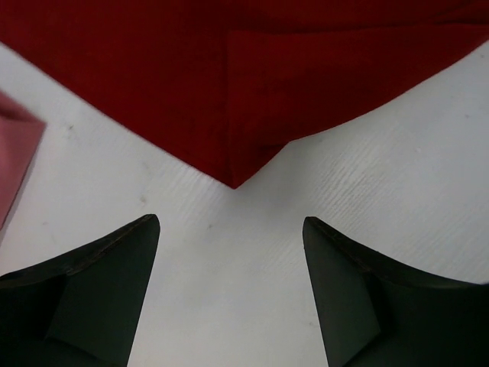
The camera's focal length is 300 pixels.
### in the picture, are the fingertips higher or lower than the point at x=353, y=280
In the picture, the fingertips appear higher than the point at x=353, y=280.

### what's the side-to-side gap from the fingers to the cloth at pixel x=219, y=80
For the cloth at pixel x=219, y=80: 11 millimeters to the left.

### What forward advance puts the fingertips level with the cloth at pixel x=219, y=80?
It's 121 millimeters.

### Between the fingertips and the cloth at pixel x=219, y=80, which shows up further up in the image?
The cloth at pixel x=219, y=80 is further up in the image.

